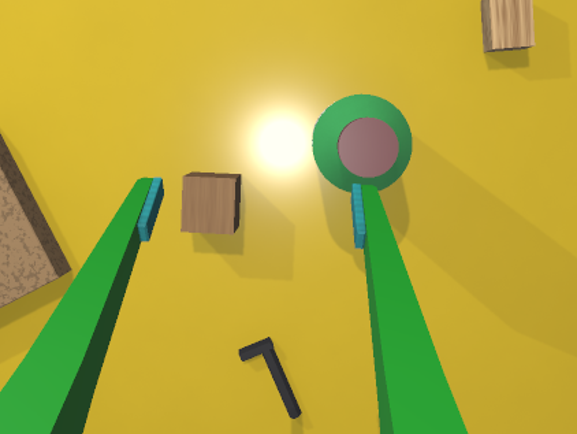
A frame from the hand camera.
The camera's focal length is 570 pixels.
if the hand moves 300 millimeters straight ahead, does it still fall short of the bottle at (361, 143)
No
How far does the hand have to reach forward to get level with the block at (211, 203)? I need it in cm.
About 16.9 centimeters, forward only.
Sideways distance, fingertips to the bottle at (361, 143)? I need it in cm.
4.0 centimeters right or so.
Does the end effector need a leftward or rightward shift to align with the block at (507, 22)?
From what I can see, right.
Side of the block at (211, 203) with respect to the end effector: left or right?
Looks like left.
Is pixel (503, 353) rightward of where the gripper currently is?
Yes
